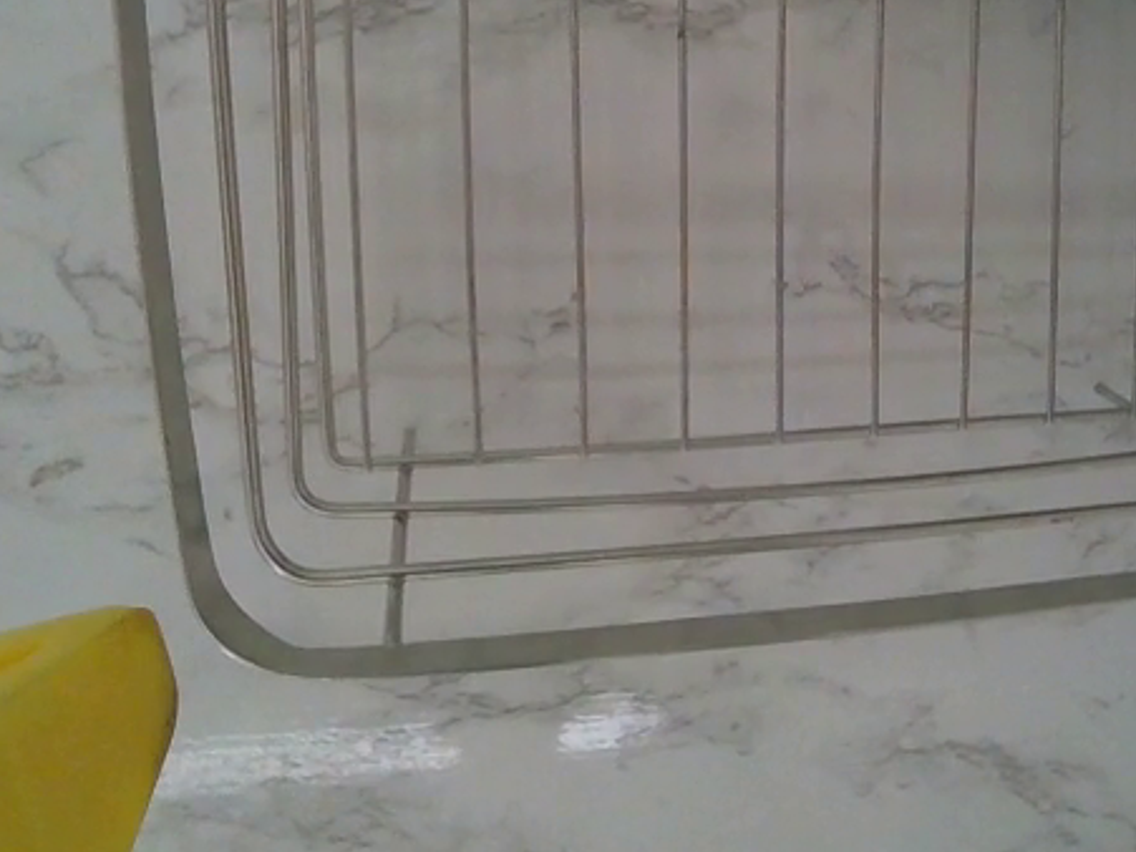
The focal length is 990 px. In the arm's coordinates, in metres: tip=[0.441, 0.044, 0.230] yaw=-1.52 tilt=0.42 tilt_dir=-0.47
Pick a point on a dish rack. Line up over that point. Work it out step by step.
Dish rack: at (653, 265)
Going straight down, the gripper lands at: (514, 354)
Offset right in the image ≈ 0.043 m
Offset up in the image ≈ 0.026 m
Image right, in the arm's axes = (cos(yaw), sin(yaw)) = (cos(-1.52), sin(-1.52)) = (0.051, -0.999)
Image up, in the arm's axes = (-sin(yaw), cos(yaw)) = (0.999, 0.051)
Move = offset right × image right + offset up × image up = 0.043 × (0.051, -0.999) + 0.026 × (0.999, 0.051) = (0.028, -0.042) m
Goal = tip + move = (0.441, 0.044) + (0.028, -0.042) = (0.469, 0.002) m
Length of the move = √(0.028² + (-0.042)²) = 0.050 m
Lined up to begin with (within 0.02 m)? 0.050 ≥ 0.02, so no
